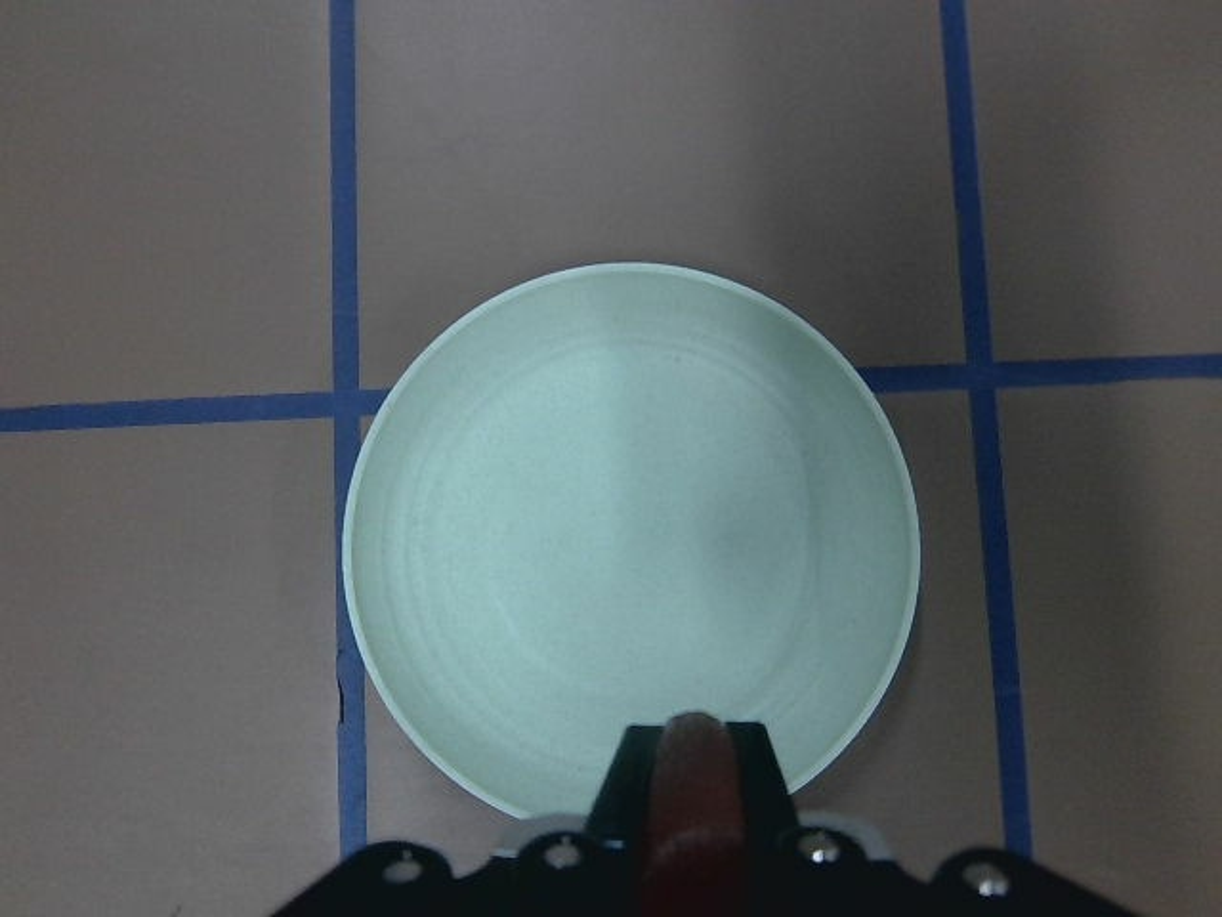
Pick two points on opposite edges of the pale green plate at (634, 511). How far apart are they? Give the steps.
True size ≈ 19.9 cm
Edges: (344, 564), (914, 503)
Size in the image = √((914 − 344)² + (564 − 503)²) = 573 px
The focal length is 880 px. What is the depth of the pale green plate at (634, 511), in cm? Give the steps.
Distance from the camera = focal length × true size ÷ size in the image = 880 × 19.9 ÷ 573 = 30.6 cm
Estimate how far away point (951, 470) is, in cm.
33.3
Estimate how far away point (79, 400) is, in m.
0.338
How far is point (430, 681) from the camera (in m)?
0.316
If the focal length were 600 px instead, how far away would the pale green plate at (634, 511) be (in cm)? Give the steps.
Distance from the camera = focal length × true size ÷ size in the image = 600 × 19.9 ÷ 573 = 20.8 cm
